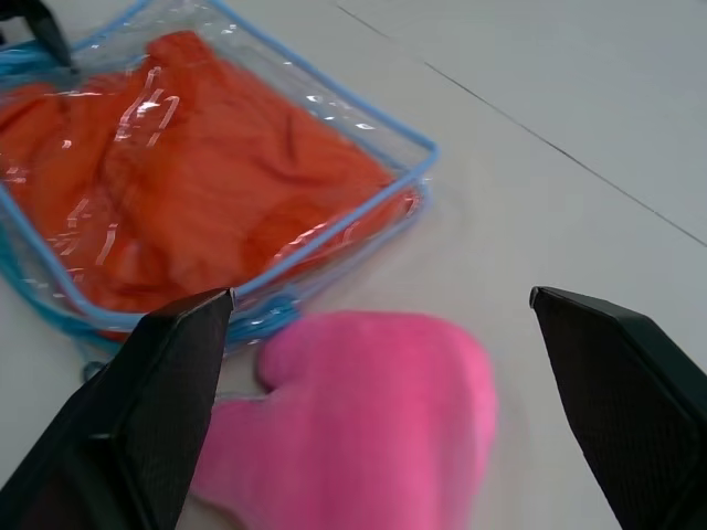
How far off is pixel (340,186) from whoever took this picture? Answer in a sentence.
From the lens, pixel (340,186) is about 0.228m away.
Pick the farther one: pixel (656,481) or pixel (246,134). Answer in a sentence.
Between pixel (656,481) and pixel (246,134), the more distant from the lens is pixel (246,134).
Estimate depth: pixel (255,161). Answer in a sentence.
In camera coordinates, pixel (255,161) has a depth of 0.230m.
